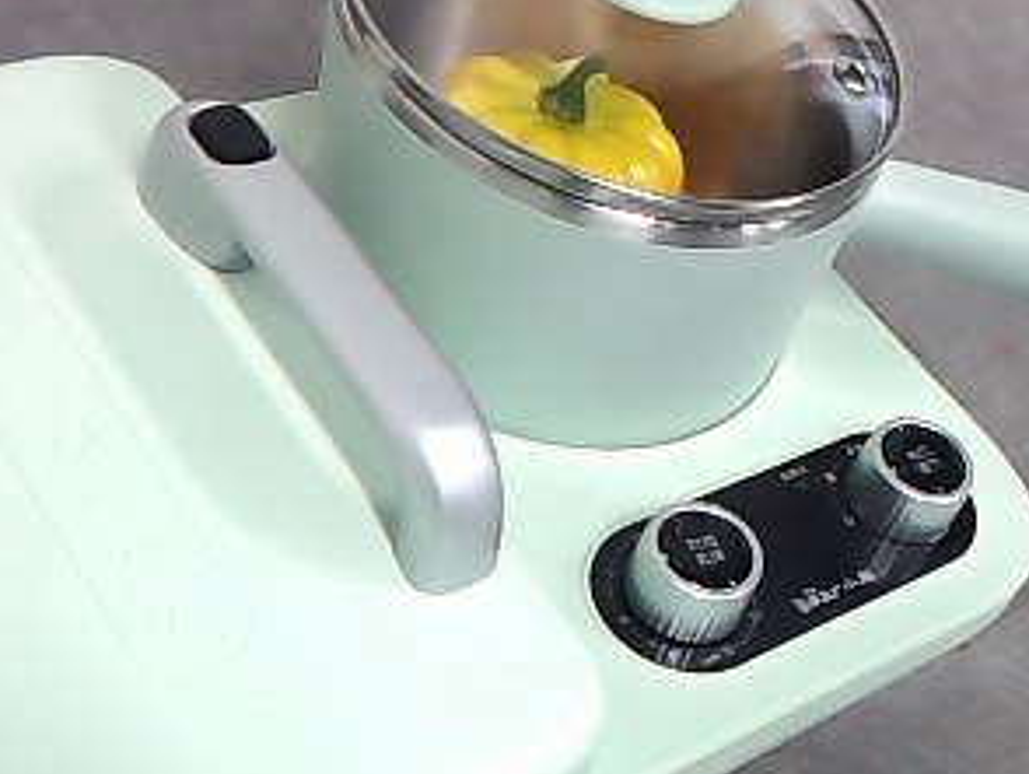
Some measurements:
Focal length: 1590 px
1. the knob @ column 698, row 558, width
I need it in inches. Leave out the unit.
1.3
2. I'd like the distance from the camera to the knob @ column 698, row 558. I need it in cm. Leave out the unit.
41.6
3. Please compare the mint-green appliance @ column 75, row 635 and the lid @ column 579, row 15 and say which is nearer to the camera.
mint-green appliance
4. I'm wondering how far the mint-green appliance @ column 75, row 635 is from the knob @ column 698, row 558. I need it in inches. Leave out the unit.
6.3
